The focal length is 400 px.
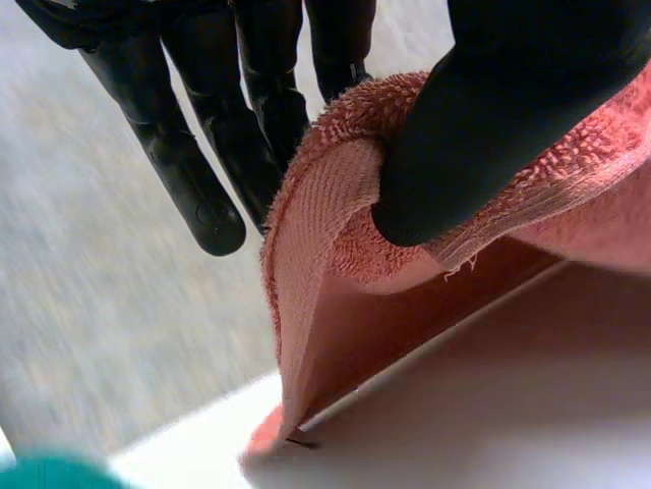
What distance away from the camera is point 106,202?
0.49 metres

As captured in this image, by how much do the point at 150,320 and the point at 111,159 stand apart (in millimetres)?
206

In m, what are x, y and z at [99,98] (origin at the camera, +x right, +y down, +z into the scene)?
(-0.281, -0.185, 0.489)

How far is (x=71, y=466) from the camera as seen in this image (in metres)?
0.22

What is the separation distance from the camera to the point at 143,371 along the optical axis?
0.50 meters

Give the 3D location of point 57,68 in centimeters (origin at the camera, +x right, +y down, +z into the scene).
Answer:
(-32.5, -21.6, 47.7)

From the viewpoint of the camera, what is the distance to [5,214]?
0.46m

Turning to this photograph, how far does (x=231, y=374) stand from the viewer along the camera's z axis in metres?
0.53

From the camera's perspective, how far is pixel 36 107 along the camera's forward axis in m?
0.47

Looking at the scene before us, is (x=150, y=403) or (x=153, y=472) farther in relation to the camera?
(x=150, y=403)

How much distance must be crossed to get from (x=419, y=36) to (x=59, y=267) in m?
0.59

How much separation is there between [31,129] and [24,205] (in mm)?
90

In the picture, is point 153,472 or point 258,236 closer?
point 153,472

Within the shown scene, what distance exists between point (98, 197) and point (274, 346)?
0.29 metres

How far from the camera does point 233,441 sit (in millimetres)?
399

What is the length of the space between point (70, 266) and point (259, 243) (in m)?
0.23

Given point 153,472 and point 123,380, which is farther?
point 123,380

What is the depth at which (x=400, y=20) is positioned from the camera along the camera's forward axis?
593mm

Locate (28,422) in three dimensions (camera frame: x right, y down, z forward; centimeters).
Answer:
(-35.1, 20.6, 46.7)

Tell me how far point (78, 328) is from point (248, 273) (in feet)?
0.70

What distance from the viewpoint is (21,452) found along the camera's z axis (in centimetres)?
46.4
